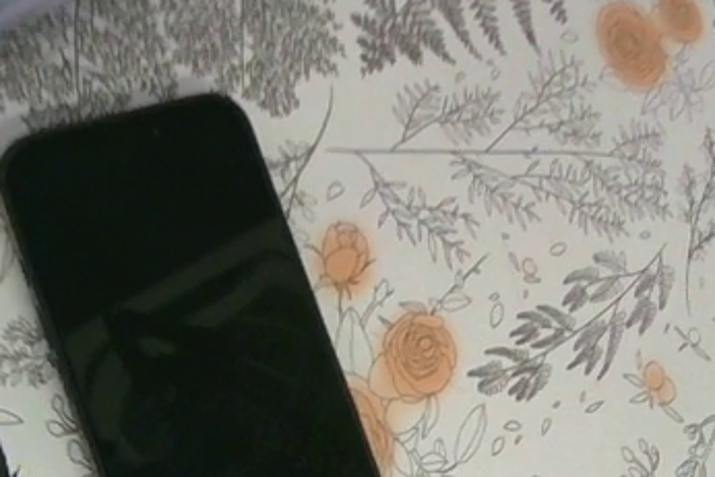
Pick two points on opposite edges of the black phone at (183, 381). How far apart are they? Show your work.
Real size ~ 7.0 cm
Opposite edges: (80, 419), (325, 331)
Size in the image = sqrt((325 - 80)**2 + (419 - 331)**2) = 260 px
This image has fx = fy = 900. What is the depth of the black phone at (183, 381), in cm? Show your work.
Depth = focal length * real size / size in the image = 900 * 7.0 / 260 = 24.2 cm
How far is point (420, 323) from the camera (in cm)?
28.6
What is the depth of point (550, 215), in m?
0.329
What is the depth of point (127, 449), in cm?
22.2
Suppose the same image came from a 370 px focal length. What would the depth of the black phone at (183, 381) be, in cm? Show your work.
Depth = focal length * real size / size in the image = 370 * 7.0 / 260 = 10.0 cm
